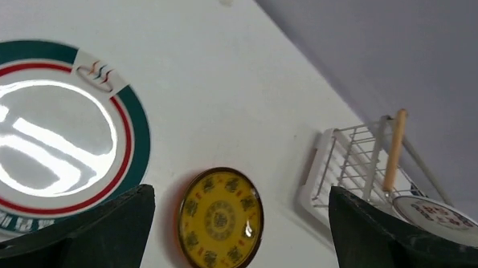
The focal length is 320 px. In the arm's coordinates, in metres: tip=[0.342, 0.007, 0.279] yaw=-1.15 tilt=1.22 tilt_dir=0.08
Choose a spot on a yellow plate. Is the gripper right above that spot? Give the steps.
Yellow plate: at (220, 220)
Where the gripper would land: (83, 207)
Offset right in the image ≈ 0.174 m
Offset up in the image ≈ -0.012 m
Image right, in the arm's axes = (cos(yaw), sin(yaw)) = (cos(-1.15), sin(-1.15)) = (0.408, -0.913)
Image up, in the arm's axes = (-sin(yaw), cos(yaw)) = (0.913, 0.408)
Move = offset right × image right + offset up × image up = 0.174 × (0.408, -0.913) + (-0.012) × (0.913, 0.408) = (0.060, -0.164) m
New position = tip + move = (0.342, 0.007) + (0.060, -0.164) = (0.402, -0.157) m
Length of the move = √(0.060² + (-0.164)²) = 0.175 m
Lined up (within 0.02 m)? 0.175 ≥ 0.02, so no
